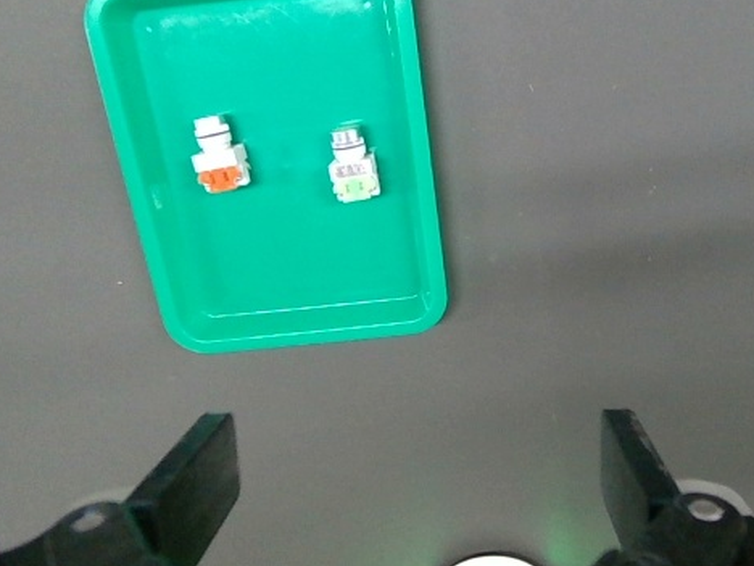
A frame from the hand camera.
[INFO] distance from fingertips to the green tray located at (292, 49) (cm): 44.1
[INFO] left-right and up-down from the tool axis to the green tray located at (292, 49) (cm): left by 13.4 / up by 17.2
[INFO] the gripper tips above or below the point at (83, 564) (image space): above
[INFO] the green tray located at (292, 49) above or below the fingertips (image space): above
